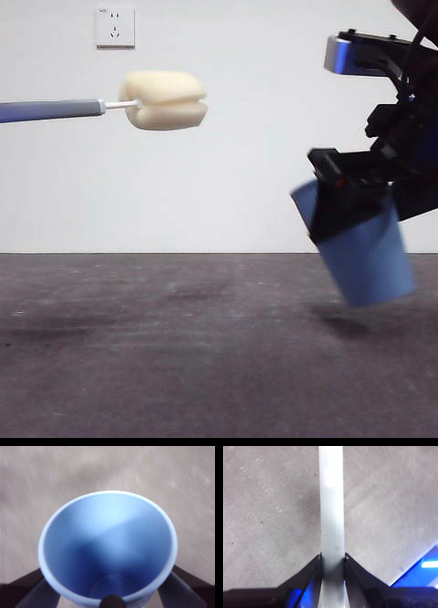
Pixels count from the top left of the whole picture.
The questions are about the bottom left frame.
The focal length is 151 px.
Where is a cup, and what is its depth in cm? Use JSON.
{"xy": [107, 547], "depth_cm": 13.5}
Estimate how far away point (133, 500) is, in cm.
10.1
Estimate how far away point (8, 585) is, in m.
0.071
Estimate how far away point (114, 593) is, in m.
0.149
